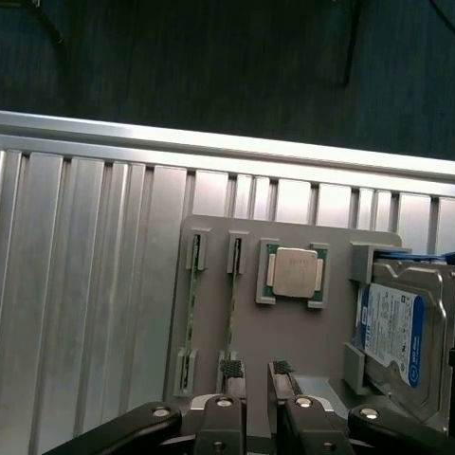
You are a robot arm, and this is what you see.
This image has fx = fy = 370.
Q: Is the square silver processor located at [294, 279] thinner than 2 cm in width? True or false?
A: False
Q: Horizontal direction for moving the hard drive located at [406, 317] to the square silver processor? (left/right)
A: left
